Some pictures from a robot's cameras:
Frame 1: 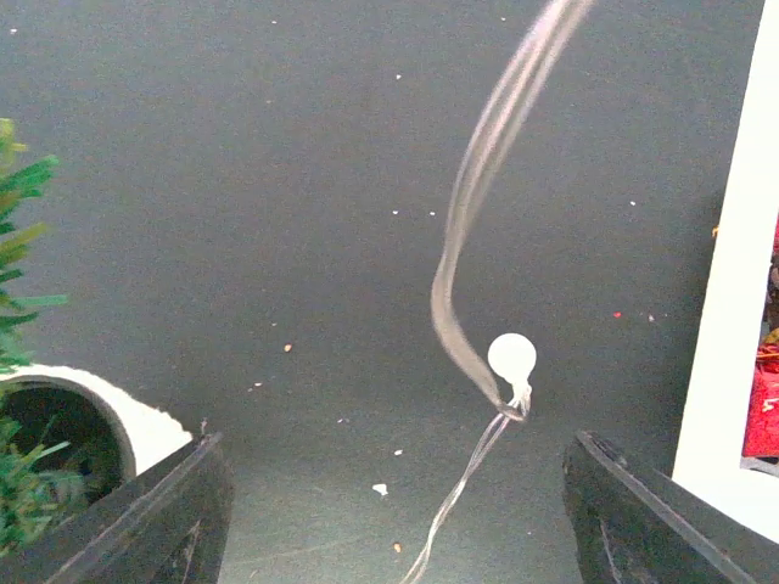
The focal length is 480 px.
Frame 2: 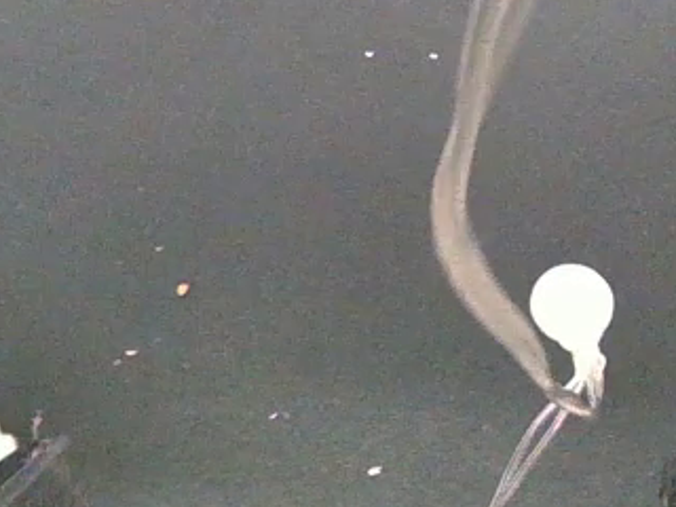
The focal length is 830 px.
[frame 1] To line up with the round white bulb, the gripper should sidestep right.
